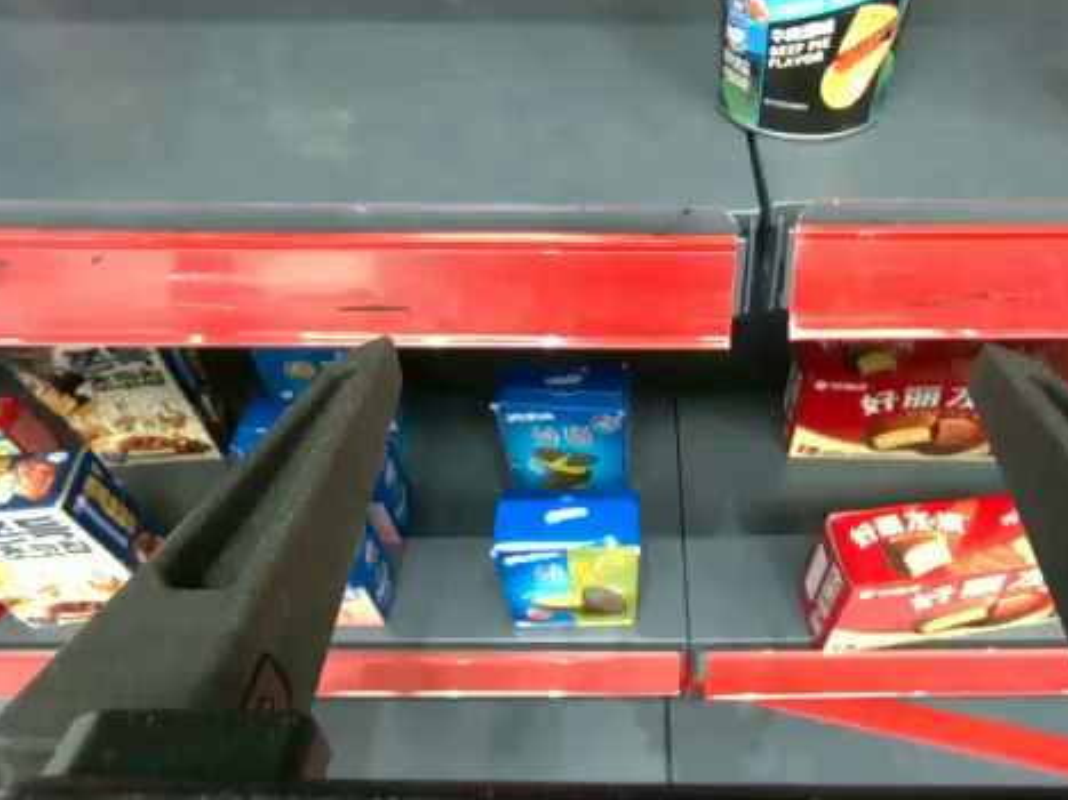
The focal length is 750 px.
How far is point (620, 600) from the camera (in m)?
0.558
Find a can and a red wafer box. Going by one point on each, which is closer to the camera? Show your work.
Can: pixel (810, 26), depth: about 25.5 cm
Red wafer box: pixel (922, 568), depth: about 51.6 cm
Compare the depths: 25.5 < 51.6
Closer to the camera: can
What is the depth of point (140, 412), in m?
0.634
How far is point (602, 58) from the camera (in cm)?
33.0
